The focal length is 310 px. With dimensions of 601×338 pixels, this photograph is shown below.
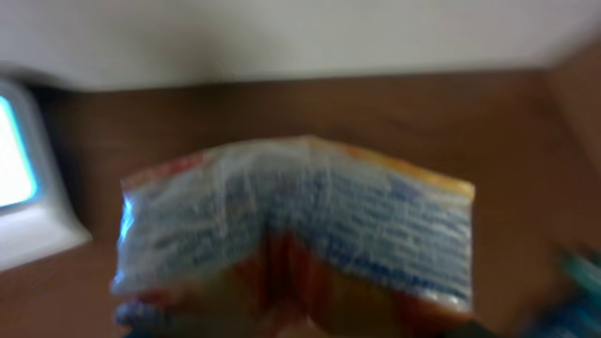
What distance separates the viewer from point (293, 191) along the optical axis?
69mm

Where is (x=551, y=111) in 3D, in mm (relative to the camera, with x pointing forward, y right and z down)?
(541, 456, -101)

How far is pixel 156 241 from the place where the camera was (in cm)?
6.8

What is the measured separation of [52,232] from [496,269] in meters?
0.463

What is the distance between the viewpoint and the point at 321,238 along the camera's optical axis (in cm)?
6.4

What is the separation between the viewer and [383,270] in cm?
6.1

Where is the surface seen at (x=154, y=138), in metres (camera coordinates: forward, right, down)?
(0.305, -0.144, -0.029)

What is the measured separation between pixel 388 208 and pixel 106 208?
0.924ft

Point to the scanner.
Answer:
(20,183)

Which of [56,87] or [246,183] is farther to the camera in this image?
[56,87]

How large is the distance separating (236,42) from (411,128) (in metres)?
0.262

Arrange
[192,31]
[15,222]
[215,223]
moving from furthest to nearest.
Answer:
[192,31], [15,222], [215,223]

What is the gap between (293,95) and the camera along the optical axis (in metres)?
0.375

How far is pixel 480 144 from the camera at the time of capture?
0.451 metres

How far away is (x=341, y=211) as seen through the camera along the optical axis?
6.5 centimetres

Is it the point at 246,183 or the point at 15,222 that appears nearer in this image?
the point at 246,183

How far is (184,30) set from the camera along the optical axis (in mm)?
250

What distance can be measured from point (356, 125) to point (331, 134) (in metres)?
0.039
